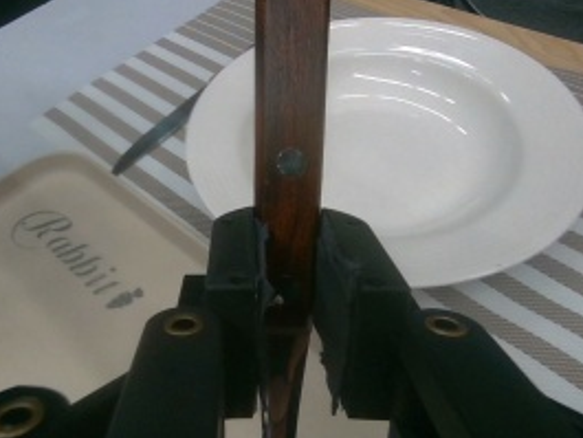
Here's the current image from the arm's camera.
Depth check: which is nearer the camera, point (324, 265) or point (443, 14)?
Point (324, 265)
Depth check: which is nearer the camera, point (493, 25) or point (471, 51)?
Point (471, 51)
Depth check: which is nearer the camera, point (564, 183) or point (42, 45)?
Point (564, 183)
What's the z-distance of point (179, 49) from the camera (inches)? Roughly is fine.
About 15 inches
how far apart point (179, 49) and point (493, 25)
Measure in inches. Roughly is fine.
About 10 inches
